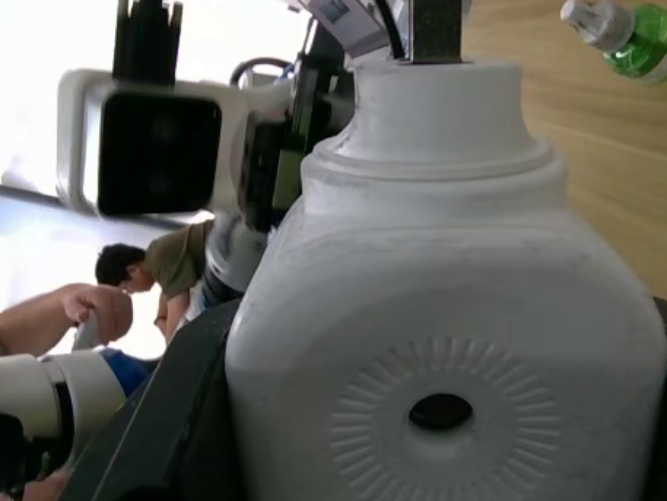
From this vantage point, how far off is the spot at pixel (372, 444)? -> Around 7.4 centimeters
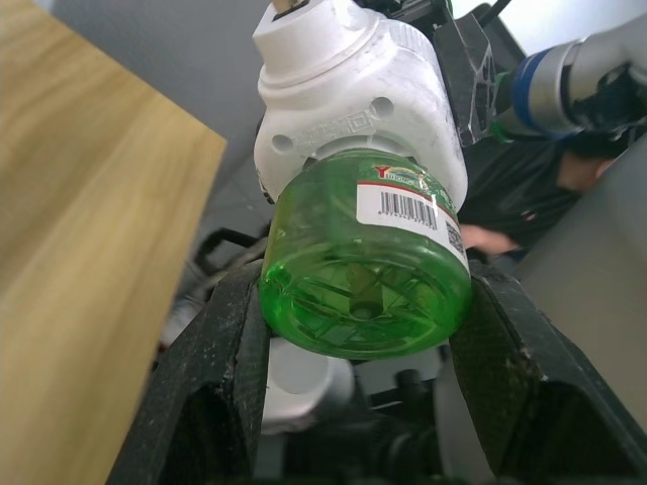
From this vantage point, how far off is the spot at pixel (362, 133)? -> Around 9.3 centimeters
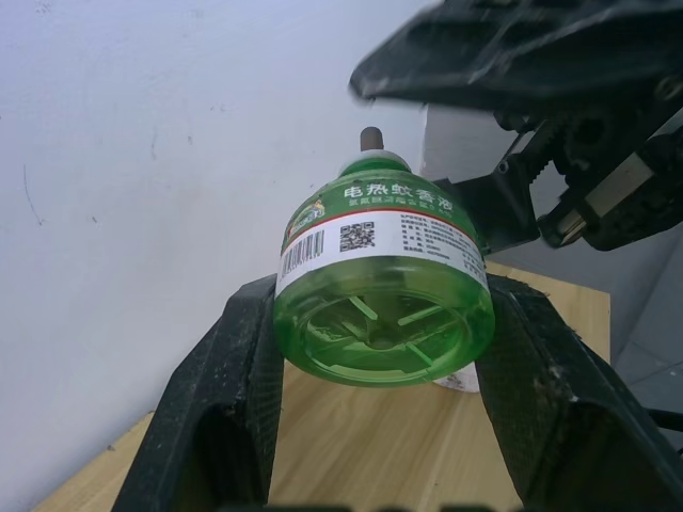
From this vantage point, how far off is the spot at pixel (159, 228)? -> Around 28.1 centimeters
